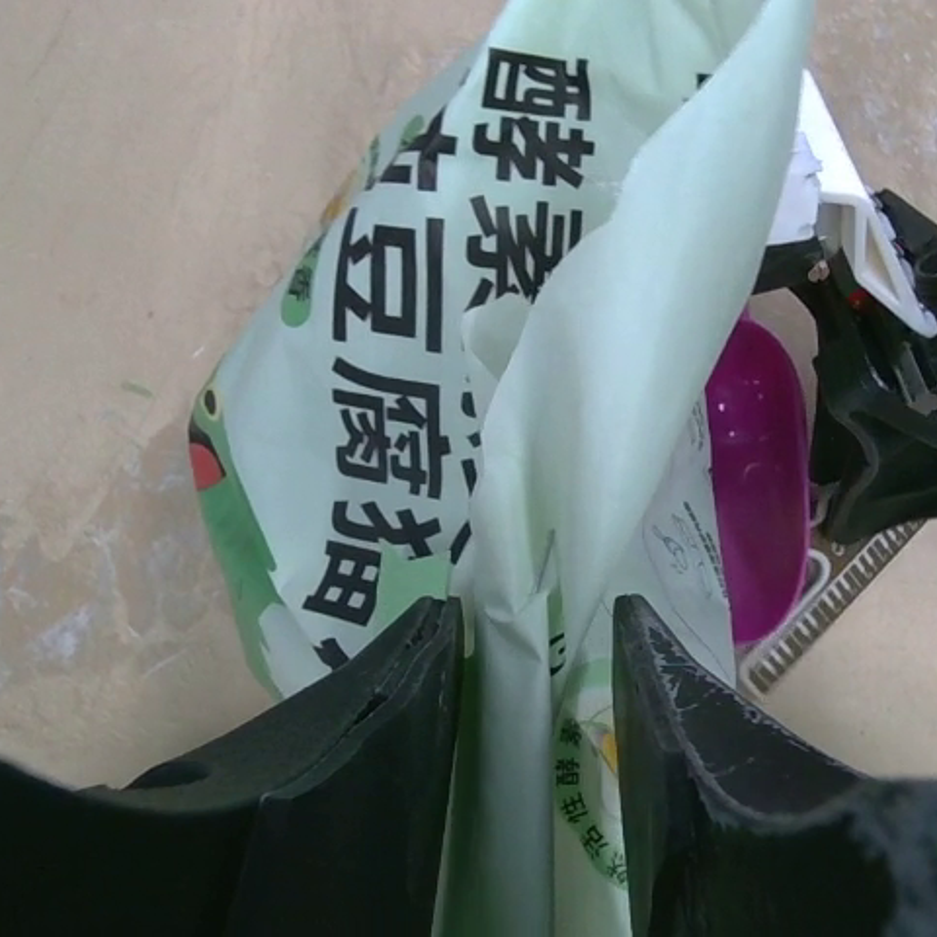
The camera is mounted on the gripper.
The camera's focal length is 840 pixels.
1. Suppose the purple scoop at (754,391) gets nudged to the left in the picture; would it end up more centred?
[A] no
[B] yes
[B]
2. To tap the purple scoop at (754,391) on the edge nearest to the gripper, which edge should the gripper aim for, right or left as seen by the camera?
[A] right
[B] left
[B]
